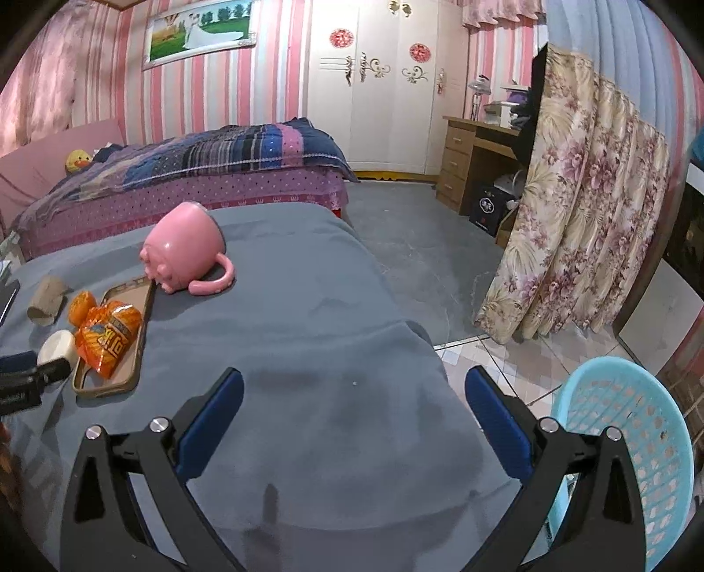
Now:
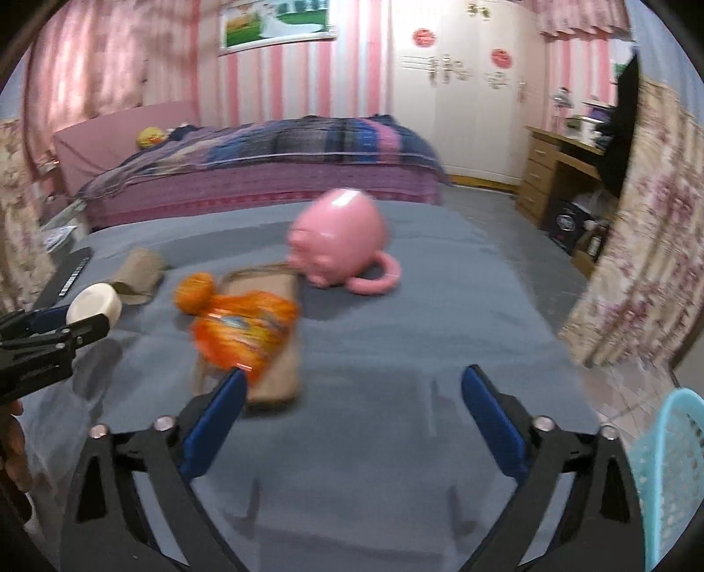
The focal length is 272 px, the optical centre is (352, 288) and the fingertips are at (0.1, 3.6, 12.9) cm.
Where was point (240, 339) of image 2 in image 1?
[98, 341]
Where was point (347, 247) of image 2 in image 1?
[180, 255]
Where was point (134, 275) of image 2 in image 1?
[43, 300]
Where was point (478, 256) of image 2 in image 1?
[325, 245]
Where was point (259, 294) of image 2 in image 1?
[114, 303]
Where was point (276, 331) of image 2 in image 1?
[119, 332]
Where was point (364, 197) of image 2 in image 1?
[198, 208]
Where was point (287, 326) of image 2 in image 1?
[130, 327]
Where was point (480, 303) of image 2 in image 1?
[309, 291]
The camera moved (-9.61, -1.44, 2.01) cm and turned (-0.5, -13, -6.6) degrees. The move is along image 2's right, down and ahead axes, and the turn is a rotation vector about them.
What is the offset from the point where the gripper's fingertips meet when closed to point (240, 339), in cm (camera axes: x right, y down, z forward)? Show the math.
Match in image 1: (98, 341)
Lens distortion: too large to triangulate
Depth ≈ 16.3 cm
Right of the camera ≈ -7.3 cm
Down from the camera ≈ 3.3 cm
From the fingertips = (right, down, depth) − fingertips = (-7.3, 3.3, 16.3) − (0.1, 3.6, 12.9) = (-7.4, -0.3, 3.4) cm
Between the fingers? no
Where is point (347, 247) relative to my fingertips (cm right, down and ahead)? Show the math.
Match in image 1: (180, 255)
Lens distortion: too large to triangulate
Depth ≈ 21.7 cm
Right of the camera = (x − centre x) × depth ÷ focal length = (347 − 352) × 21.7 ÷ 272 = -0.4 cm
Down from the camera = (y − centre y) × depth ÷ focal length = (247 − 288) × 21.7 ÷ 272 = -3.3 cm
From the fingertips = (right, down, depth) − fingertips = (-0.4, -3.3, 21.7) − (0.1, 3.6, 12.9) = (-0.5, -6.9, 8.8) cm
Between the fingers? no
